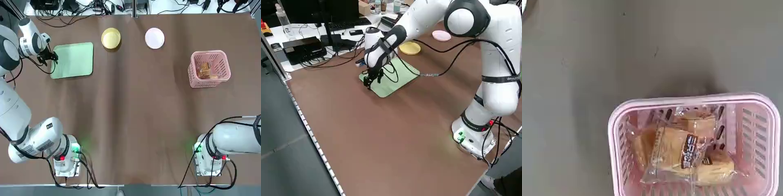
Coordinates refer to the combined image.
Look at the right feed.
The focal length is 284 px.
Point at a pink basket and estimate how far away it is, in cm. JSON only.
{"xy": [623, 182], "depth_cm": 48.9}
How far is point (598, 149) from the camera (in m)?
0.623
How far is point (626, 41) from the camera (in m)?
0.575
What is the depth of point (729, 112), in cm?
58.0
